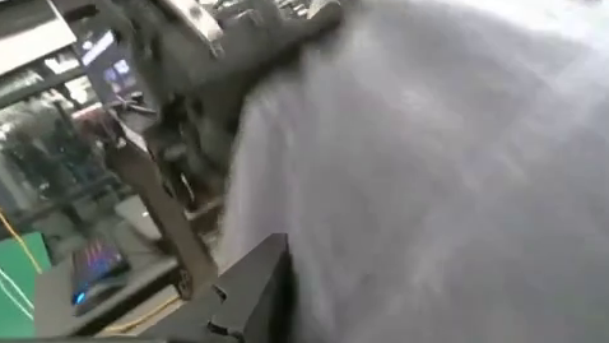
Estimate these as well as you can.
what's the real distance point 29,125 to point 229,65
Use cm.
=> Approximately 380.0 cm.
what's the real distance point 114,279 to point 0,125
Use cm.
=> Approximately 289.8 cm.
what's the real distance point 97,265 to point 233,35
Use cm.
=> Approximately 119.7 cm.
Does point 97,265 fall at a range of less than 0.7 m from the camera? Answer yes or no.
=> No.
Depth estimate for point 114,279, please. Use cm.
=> Approximately 108.5 cm.
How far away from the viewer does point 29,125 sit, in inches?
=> Approximately 128.9 in.
